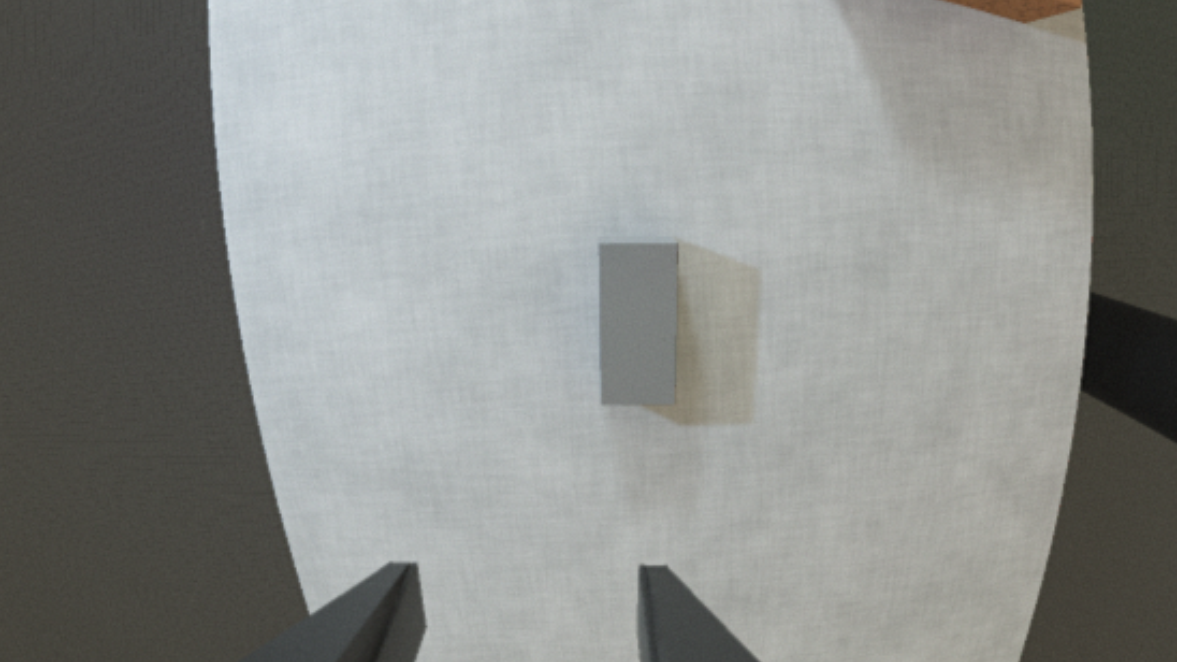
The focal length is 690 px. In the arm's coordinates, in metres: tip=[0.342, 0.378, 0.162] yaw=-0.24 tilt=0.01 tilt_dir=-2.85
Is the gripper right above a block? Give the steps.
Block: at (638, 321)
Spot straight below the gripper: (573, 297)
Error right in the image ≈ 0.032 m
Error up in the image ≈ -0.005 m
Image right, in the arm's axes = (cos(yaw), sin(yaw)) = (cos(-0.24), sin(-0.24)) = (0.971, -0.238)
Image up, in the arm's axes = (-sin(yaw), cos(yaw)) = (0.238, 0.971)
Move = error right × image right + error up × image up = 0.032 × (0.971, -0.238) + (-0.005) × (0.238, 0.971) = (0.030, -0.012) m
New position = tip + move = (0.342, 0.378) + (0.030, -0.012) = (0.372, 0.366) m
Distance to move = √(0.030² + (-0.012)²) = 0.032 m
Lined up (within 0.02 m)? 0.032 ≥ 0.02, so no
